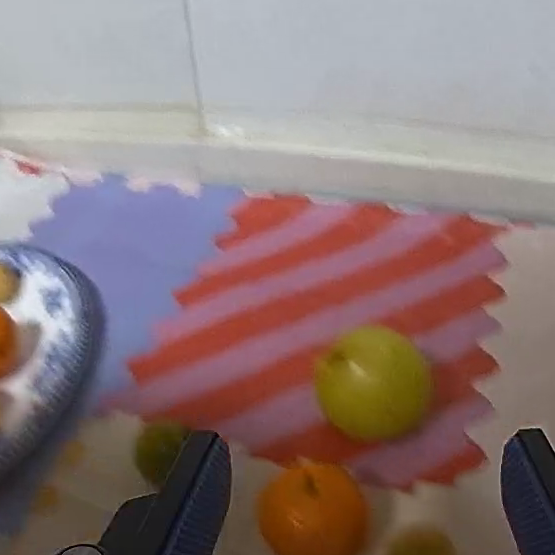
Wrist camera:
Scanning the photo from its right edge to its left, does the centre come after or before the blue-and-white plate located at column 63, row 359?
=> Before
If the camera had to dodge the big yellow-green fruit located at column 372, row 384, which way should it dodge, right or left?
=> Left
